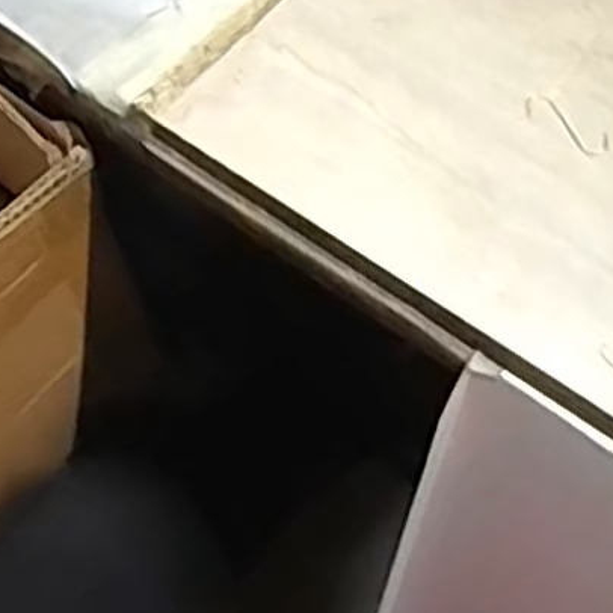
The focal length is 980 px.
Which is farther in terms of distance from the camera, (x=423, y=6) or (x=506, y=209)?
(x=423, y=6)

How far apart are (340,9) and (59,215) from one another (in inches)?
6.91

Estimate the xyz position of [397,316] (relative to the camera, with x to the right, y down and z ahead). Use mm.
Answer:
(39, 4, 419)

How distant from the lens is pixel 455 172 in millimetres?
437

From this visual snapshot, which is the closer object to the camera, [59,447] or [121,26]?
[121,26]

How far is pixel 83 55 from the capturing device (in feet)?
1.559

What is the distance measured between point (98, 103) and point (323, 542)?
358 millimetres

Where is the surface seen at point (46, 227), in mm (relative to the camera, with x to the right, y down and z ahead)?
(-133, -40, 492)

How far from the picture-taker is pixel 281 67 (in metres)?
0.467

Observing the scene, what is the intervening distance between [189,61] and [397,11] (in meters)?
0.106

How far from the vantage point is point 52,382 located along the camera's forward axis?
594 mm

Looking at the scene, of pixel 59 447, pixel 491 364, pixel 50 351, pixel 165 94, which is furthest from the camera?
pixel 59 447

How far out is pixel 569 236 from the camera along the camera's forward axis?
41.8 cm

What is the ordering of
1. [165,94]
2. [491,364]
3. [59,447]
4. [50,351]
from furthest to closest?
[59,447], [50,351], [165,94], [491,364]

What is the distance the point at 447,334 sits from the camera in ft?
1.344

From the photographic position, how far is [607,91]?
1.478 ft

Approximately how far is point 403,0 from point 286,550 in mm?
388

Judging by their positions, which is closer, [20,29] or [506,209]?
[506,209]

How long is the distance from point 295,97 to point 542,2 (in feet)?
0.431

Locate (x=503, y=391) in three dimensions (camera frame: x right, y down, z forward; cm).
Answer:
(8.0, 3.4, 40.1)

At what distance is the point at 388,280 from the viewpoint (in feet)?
1.380

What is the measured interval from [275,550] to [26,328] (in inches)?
10.23

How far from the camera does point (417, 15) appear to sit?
47.7 cm
